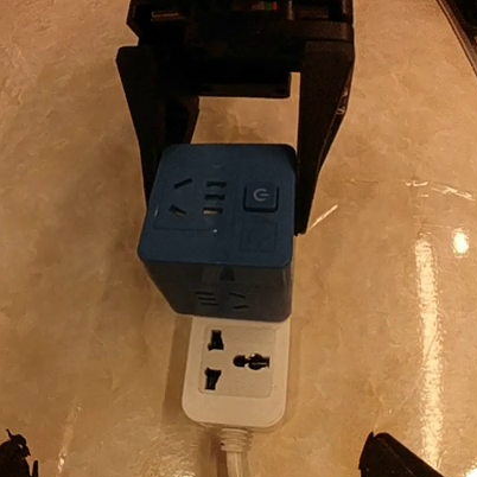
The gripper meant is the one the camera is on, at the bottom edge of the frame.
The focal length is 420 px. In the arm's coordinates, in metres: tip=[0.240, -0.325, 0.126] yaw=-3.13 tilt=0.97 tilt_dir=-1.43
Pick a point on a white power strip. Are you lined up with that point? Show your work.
White power strip: at (237, 363)
Going straight down, the gripper lands at: (240, 464)
Gap right in the picture: about 0.004 m
Gap up in the picture: about 0.047 m
Picture right, in the arm's axes = (cos(yaw), sin(yaw)) = (cos(-3.13), sin(-3.13)) = (-1.000, -0.012)
Picture up, in the arm's axes = (-sin(yaw), cos(yaw)) = (0.012, -1.000)
Move = gap right * picture right + gap up * picture up = 0.004 * (-1.000, -0.012) + 0.047 * (0.012, -1.000) = (-0.003, -0.047) m
New position = tip + move = (0.240, -0.325) + (-0.003, -0.047) = (0.237, -0.372) m
Length of the move = sqrt((-0.003)^2 + (-0.047)^2) = 0.047 m
Lined up (within 0.02 m)? 0.047 >= 0.02, so no
